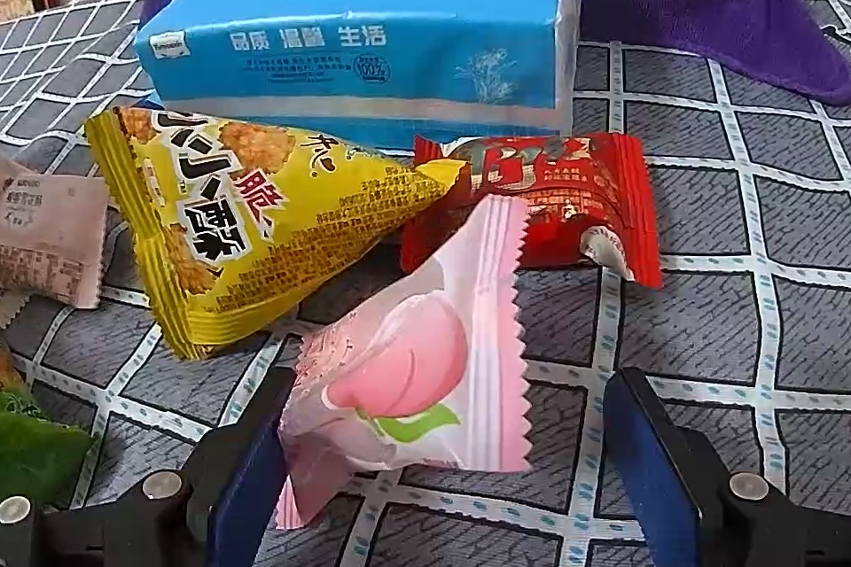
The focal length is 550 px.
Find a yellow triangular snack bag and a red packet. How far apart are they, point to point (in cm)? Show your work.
Yellow triangular snack bag: pixel (241, 224), depth: about 11.9 cm
Red packet: pixel (551, 198), depth: about 12.9 cm
Offset in the image plane: about 7.2 cm
Depth offset = 12.9 - 11.9 = 1.0 cm
Straight-line distance = sqrt(offset in the image plane^2 + depth offset^2) = sqrt(7.2^2 + 1.0^2) = 7.3 cm
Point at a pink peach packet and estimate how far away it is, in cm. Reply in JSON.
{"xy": [423, 370], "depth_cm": 9.0}
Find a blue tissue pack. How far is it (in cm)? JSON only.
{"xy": [374, 25], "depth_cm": 14.6}
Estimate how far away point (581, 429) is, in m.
0.113
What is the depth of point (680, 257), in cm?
14.1
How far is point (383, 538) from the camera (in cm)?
9.8
